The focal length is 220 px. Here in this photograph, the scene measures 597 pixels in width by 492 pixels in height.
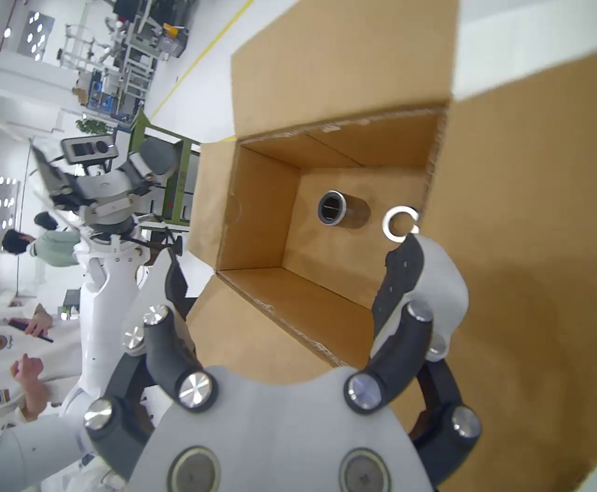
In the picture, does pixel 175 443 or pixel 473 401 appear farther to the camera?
pixel 473 401

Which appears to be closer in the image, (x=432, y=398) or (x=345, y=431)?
(x=345, y=431)

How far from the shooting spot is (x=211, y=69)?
2.56m

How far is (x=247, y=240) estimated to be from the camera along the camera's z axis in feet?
1.38

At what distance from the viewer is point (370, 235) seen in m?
0.35

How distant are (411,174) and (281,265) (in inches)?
12.27

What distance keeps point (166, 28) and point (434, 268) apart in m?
5.09

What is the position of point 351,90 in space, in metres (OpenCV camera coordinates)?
(0.053, -0.130, 0.189)

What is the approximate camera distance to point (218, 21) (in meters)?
2.60

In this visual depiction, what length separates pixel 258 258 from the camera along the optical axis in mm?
449

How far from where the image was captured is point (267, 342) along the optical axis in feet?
0.85

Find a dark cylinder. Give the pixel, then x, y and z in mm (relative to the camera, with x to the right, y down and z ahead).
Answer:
(342, 211), at (72, -36, 311)

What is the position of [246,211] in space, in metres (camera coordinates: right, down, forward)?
(-0.082, -0.047, 0.405)

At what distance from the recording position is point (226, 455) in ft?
0.15

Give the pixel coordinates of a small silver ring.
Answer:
(400, 224)

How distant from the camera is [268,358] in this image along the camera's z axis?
24.8 cm

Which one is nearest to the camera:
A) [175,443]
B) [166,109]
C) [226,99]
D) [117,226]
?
[175,443]

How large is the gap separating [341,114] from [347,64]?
40 millimetres

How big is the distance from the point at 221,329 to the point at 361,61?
0.35 metres
